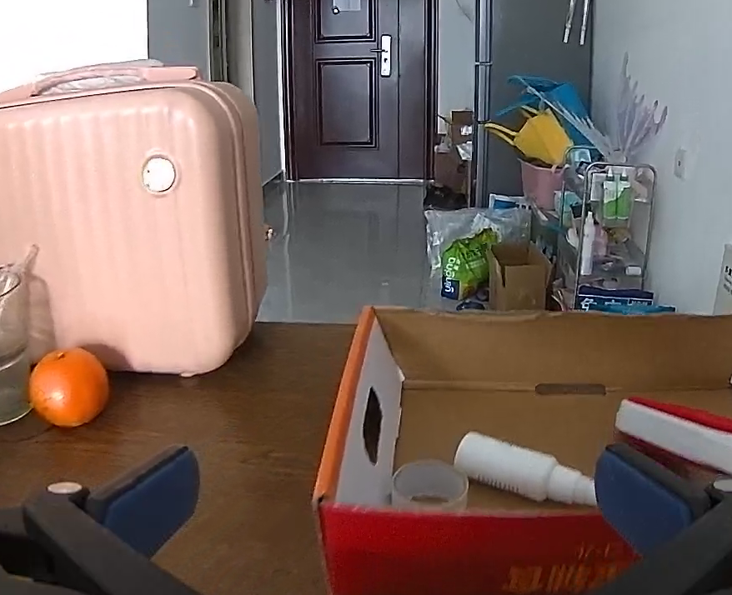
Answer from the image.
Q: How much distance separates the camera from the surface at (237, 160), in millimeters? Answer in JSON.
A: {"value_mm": 472}
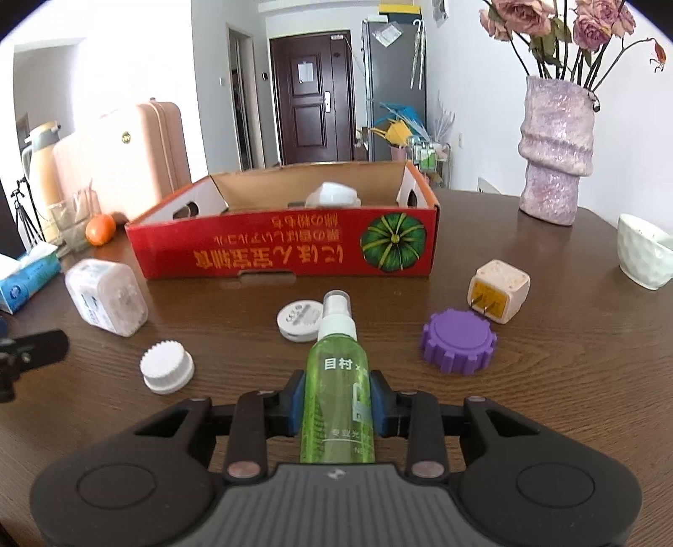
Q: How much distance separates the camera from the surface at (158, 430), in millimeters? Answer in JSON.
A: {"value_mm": 70}
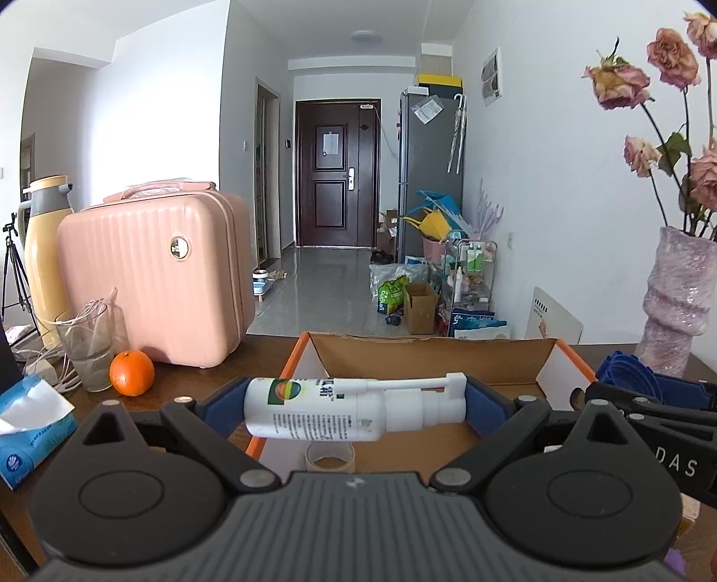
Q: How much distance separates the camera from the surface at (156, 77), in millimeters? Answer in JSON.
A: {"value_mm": 2055}
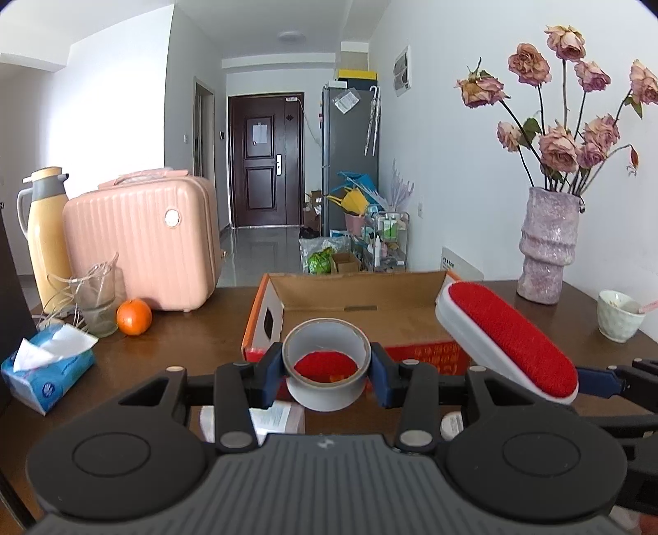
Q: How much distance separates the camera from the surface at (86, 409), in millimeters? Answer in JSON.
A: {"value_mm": 264}
